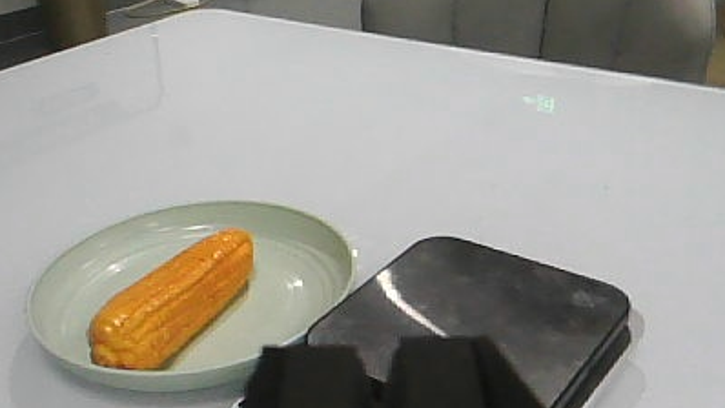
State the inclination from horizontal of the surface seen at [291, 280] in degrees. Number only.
4
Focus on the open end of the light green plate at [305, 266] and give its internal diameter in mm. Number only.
194
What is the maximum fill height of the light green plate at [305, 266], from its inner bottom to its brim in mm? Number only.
23
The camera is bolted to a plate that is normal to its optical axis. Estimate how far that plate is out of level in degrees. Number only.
63
